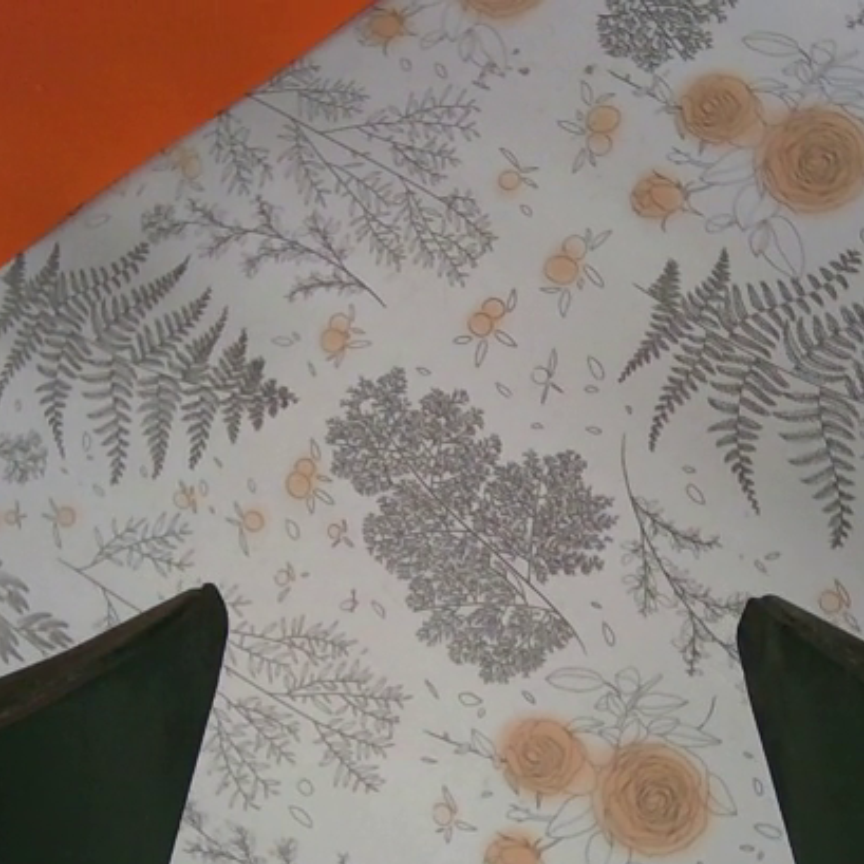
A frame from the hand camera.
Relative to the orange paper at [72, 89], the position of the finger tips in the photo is lower.
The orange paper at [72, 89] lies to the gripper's left.
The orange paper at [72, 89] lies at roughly 14.7 inches from the camera.
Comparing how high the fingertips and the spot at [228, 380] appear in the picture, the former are lower.
